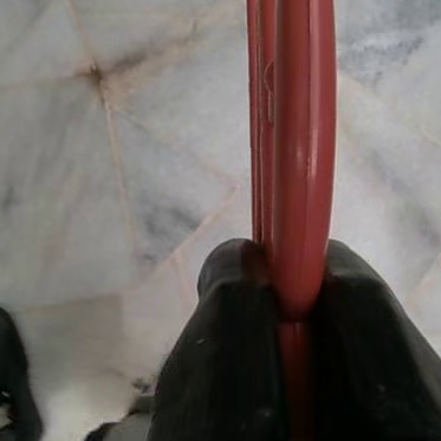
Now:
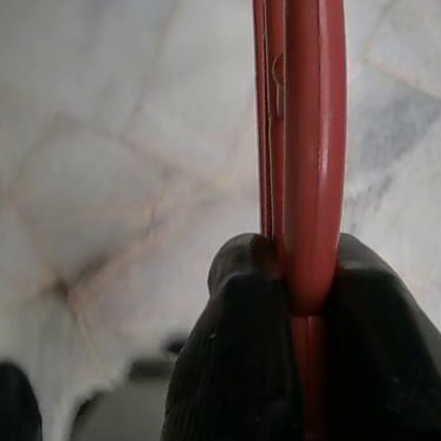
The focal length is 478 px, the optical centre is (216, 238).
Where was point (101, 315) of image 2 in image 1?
[131, 104]
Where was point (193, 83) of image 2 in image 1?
out of view
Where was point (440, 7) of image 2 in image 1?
out of view
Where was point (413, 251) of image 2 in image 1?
[431, 107]
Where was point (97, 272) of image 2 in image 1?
[135, 66]
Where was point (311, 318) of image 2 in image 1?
on the gripper
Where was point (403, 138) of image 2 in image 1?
[440, 7]
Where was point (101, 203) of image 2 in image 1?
[150, 7]
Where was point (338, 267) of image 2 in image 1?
on the gripper
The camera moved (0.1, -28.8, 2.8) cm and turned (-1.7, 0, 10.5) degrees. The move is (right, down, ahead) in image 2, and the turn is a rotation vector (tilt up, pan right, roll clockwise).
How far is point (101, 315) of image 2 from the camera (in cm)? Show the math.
Match in image 1: (131, 104)
Lens distortion: small
With the camera's turn undone = (131, 104) rotated by (1.7, 0, -10.5) degrees = (106, 107)
Parallax in y = 107 − 315 = -208 px
Pixels from centre = 107 − 238 = -131 px
Depth = (focal length × move down − pixels from centre × move ahead) / parallax = (478 × (-28.8) − (-131) × 2.8) / (-208) = (-13766.4 − (-366.8)) / (-208) = -13399.6 / (-208) = 64.4 cm
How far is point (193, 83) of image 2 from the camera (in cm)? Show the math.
Match in image 1: out of view, so can't triangulate
Depth ≈ 67.7 cm
